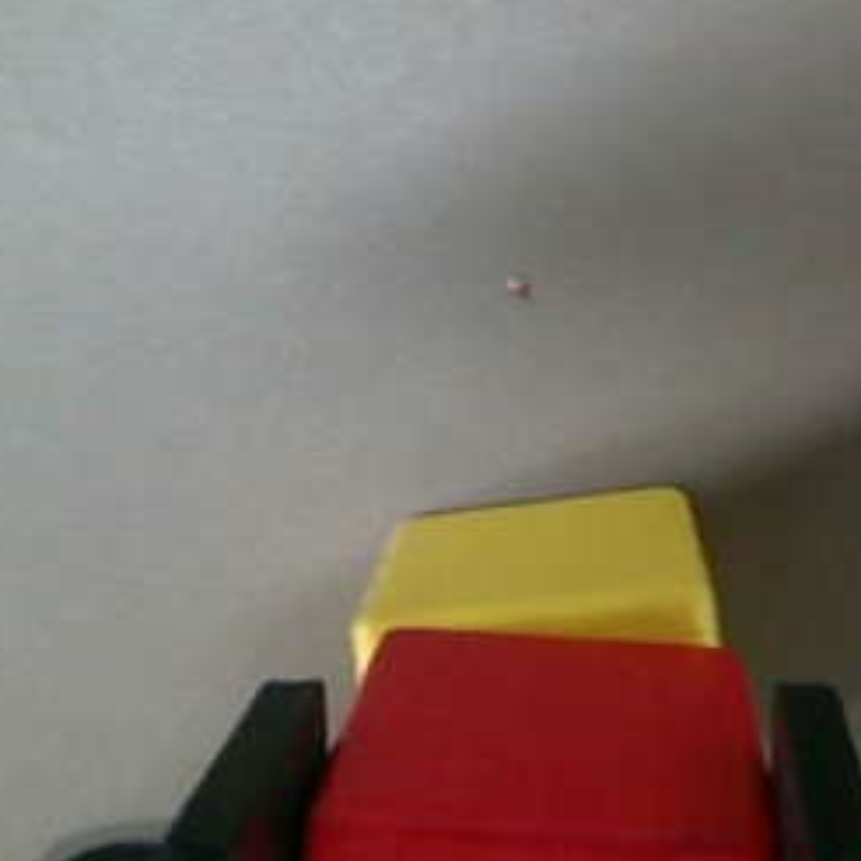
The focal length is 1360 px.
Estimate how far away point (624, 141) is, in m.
0.229
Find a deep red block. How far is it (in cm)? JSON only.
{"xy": [544, 841], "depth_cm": 13.3}
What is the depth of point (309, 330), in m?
0.230
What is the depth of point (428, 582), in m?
0.199
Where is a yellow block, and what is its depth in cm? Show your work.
Position in the image: (537, 572)
Edges: (367, 594), (709, 564)
Size in the image = √((709 − 367)² + (594 − 564)²) = 343 px
Physical size ≈ 4.9 cm
Depth = focal length × physical size ÷ size in the image = 1360 × 4.9 ÷ 343 = 19.4 cm
